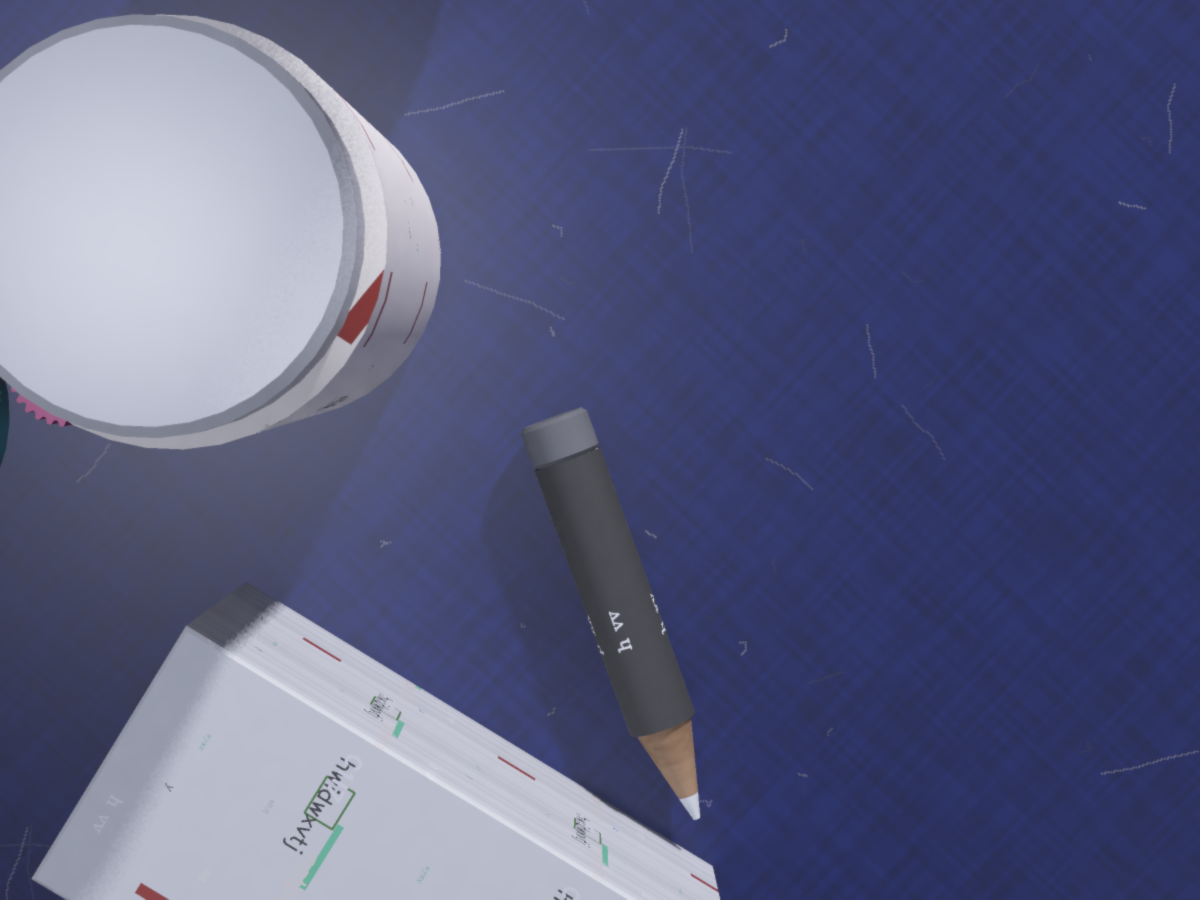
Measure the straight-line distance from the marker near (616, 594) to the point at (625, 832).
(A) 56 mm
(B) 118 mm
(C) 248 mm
A
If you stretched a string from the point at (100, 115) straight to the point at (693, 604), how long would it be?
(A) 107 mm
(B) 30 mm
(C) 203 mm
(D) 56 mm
C
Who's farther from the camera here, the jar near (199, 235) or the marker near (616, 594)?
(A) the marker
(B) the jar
A
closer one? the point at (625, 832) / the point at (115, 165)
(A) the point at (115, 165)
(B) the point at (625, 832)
A
